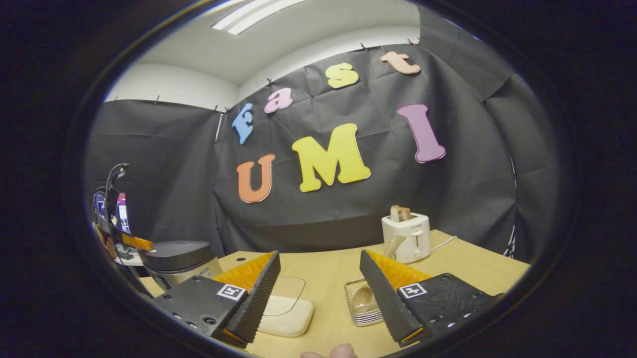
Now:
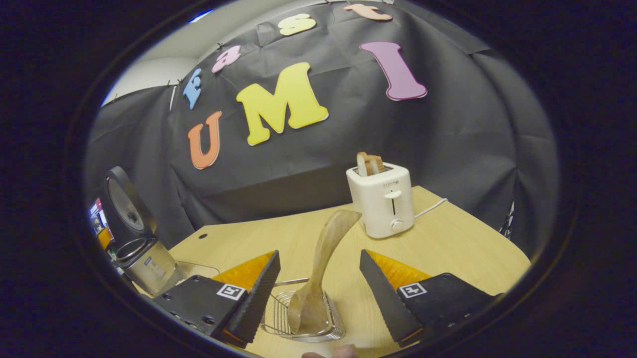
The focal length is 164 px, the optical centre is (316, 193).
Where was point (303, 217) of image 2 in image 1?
[343, 254]
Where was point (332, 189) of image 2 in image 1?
[368, 232]
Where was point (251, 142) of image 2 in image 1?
[302, 189]
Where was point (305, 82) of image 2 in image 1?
[353, 144]
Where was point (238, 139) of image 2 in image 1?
[290, 184]
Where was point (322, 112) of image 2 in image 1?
[366, 172]
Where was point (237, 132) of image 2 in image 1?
[290, 178]
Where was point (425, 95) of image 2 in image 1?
[444, 156]
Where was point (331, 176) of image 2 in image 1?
[369, 223]
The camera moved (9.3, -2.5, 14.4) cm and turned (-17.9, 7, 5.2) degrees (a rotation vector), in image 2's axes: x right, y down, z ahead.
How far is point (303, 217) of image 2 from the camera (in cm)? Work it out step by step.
In image 1: (343, 254)
Lens distortion: too large to triangulate
Estimated depth ≈ 58.2 cm
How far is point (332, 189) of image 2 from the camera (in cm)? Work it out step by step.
In image 1: (368, 232)
Lens distortion: too large to triangulate
Estimated depth ≈ 58.2 cm
